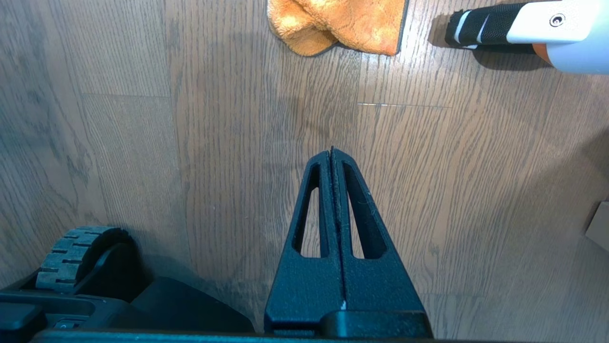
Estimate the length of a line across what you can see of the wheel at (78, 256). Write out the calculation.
True span ≈ 5.8 cm
Edge pixels: (63, 237), (90, 270)
Span in the image = √((90 − 63)² + (270 − 237)²) = 43 px
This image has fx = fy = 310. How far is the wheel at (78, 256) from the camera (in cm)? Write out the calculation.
Depth = focal length × true span / span in the image = 310 × 5.8 / 43 = 41.8 cm
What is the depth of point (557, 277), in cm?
49.6
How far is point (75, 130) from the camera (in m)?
0.443
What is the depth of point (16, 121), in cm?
44.1
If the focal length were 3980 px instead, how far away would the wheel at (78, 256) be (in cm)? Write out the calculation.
Depth = focal length × true span / span in the image = 3980 × 5.8 / 43 = 536.8 cm
